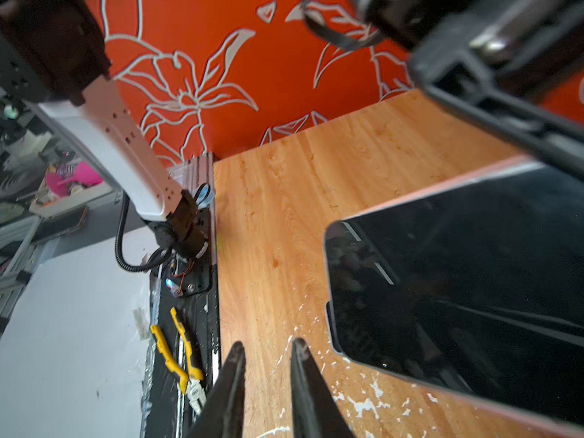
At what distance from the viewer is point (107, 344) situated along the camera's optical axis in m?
0.427

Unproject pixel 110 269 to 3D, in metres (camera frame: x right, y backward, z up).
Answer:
(-0.416, -0.525, -0.109)

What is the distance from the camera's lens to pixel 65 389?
39.4cm

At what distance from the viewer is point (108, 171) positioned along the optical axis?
290mm

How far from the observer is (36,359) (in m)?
0.434

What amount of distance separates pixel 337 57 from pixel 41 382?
89.2 centimetres

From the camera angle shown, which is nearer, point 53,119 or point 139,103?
point 53,119

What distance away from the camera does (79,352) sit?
42.7 centimetres

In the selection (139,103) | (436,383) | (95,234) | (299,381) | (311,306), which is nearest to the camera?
(299,381)

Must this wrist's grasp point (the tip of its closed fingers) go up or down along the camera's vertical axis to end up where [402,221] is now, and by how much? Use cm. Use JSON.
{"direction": "up", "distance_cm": 4.7}

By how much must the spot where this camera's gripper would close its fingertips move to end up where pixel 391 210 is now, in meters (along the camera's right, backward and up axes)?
(0.057, -0.026, 0.052)

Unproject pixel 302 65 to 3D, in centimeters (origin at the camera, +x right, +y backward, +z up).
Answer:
(2.4, -61.2, 36.0)

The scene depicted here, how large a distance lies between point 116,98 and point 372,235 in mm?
306

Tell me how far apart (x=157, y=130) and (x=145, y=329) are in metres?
0.465

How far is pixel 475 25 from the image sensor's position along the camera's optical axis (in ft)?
0.255

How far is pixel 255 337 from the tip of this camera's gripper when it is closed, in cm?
32.8

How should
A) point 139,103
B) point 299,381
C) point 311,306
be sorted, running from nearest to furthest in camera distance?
point 299,381 → point 311,306 → point 139,103

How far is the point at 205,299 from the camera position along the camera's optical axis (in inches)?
17.56

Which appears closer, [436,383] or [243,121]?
[436,383]

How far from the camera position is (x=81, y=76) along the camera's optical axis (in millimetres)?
218

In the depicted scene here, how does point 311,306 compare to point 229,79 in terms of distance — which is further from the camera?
point 229,79

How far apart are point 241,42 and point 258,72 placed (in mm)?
72

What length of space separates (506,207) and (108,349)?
569 millimetres

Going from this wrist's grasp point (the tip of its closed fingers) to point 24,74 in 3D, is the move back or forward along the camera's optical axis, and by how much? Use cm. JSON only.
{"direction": "forward", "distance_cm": 8.4}

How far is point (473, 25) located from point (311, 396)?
4.38 inches

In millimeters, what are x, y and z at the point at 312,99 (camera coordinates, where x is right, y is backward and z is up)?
(54, -682, 311)

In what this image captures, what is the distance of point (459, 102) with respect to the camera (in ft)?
0.272
